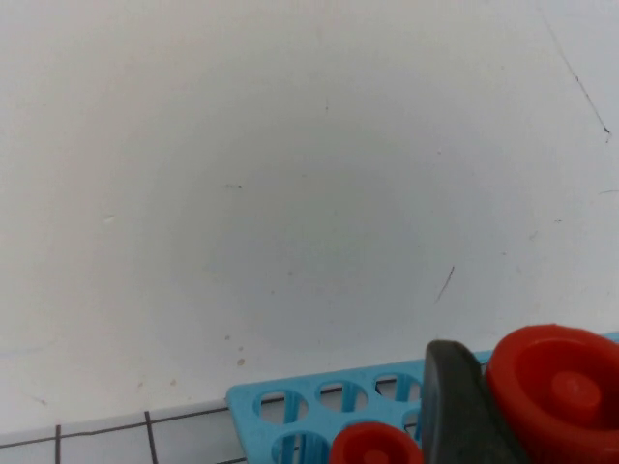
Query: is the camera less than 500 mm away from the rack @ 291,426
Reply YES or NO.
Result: YES
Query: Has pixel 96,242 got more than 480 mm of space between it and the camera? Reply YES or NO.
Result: NO
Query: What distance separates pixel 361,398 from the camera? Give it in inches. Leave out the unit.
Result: 12.6
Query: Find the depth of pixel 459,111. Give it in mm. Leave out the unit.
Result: 366
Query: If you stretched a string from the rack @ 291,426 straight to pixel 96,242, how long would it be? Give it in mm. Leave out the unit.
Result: 142
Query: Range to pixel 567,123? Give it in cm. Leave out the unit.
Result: 39.8
